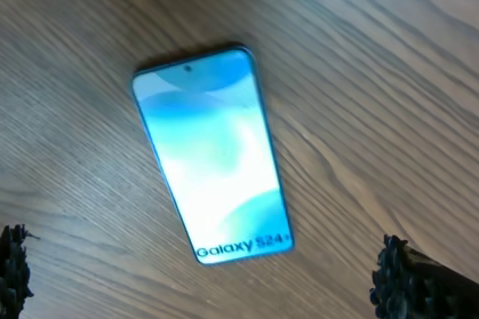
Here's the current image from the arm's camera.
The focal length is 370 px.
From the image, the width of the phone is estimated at 74 millimetres.
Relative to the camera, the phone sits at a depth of 223 millimetres.
